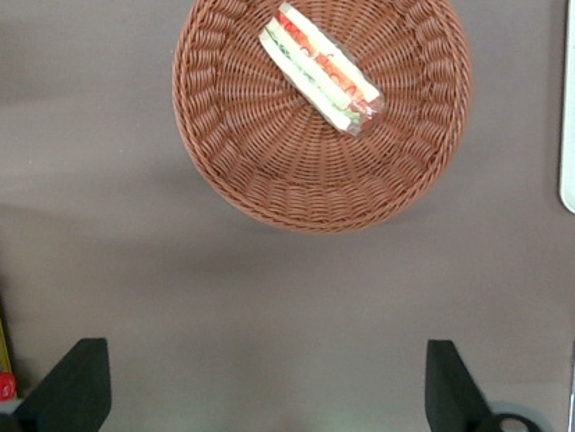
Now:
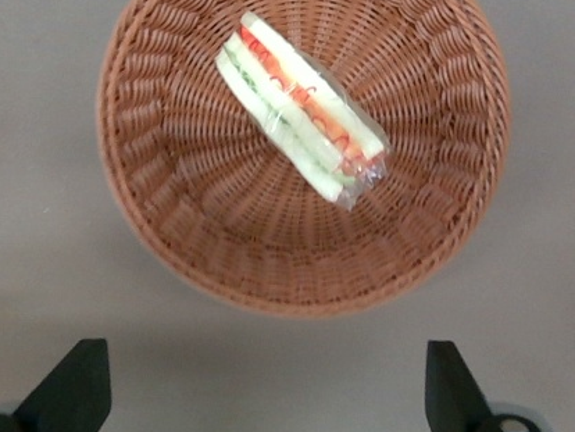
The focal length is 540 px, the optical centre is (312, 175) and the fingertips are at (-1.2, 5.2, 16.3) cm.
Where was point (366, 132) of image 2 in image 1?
[368, 85]
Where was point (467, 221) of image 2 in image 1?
[440, 162]
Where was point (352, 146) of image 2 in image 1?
[358, 93]
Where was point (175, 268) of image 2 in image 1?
[222, 191]
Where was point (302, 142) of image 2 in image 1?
[322, 91]
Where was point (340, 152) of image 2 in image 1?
[350, 96]
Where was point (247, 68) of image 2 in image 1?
[284, 42]
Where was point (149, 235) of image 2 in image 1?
[205, 165]
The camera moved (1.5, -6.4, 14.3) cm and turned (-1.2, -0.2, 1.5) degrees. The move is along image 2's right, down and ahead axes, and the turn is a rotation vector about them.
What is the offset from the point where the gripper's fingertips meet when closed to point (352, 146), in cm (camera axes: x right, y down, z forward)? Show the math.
Match in image 1: (358, 93)
Lens distortion: small
Corrected for the turn = (358, 93) rotated by (1.2, 0.2, -1.5) degrees = (358, 80)
Disparity in y = 80 - 146 = -66 px
Pixels from centre = 80 - 175 = -95 px
Depth = (focal length * move down - pixels from centre * move ahead) / disparity = (540 * (-6.4) - (-95) * 14.3) / (-66) = (-3456 - (-1358.5)) / (-66) = -2097.5 / (-66) = 31.8 cm
Right of the camera = (x - centre x) * depth / focal length = (352 - 312) * 31.8 / 540 = 2.4 cm
Down from the camera = (y - centre y) * depth / focal length = (146 - 175) * 31.8 / 540 = -1.7 cm
From the fingertips = (right, down, depth) - fingertips = (2.4, -1.7, 31.8) - (-1.2, 5.2, 16.3) = (3.6, -6.9, 15.5) cm
If I closed now, would that point be between the fingertips? no
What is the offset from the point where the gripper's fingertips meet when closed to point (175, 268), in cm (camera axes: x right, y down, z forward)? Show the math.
Match in image 1: (222, 191)
Lens distortion: small
Corrected for the turn = (222, 191) rotated by (1.2, 0.2, -1.5) degrees = (224, 182)
Disparity in y = 182 - 268 = -86 px
Pixels from centre = 182 - 175 = 7 px
Depth = (focal length * move down - pixels from centre * move ahead) / disparity = (540 * (-6.4) - 7 * 14.3) / (-86) = (-3456 - 100.1) / (-86) = -3556.1 / (-86) = 41.4 cm
Right of the camera = (x - centre x) * depth / focal length = (175 - 312) * 41.4 / 540 = -10.5 cm
Down from the camera = (y - centre y) * depth / focal length = (268 - 175) * 41.4 / 540 = 7.1 cm
From the fingertips = (right, down, depth) - fingertips = (-10.5, 7.1, 41.4) - (-1.2, 5.2, 16.3) = (-9.3, 1.9, 25.1) cm
If I closed now, would that point be between the fingertips? no
